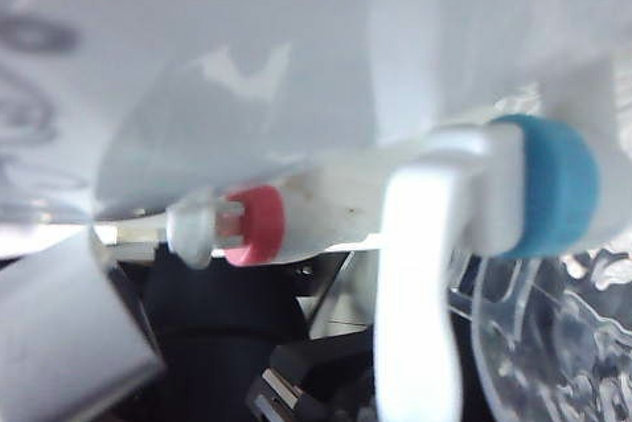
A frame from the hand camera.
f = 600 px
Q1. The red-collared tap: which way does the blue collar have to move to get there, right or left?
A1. left

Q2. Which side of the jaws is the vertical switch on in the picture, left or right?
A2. right

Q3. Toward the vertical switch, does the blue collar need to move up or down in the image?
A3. down

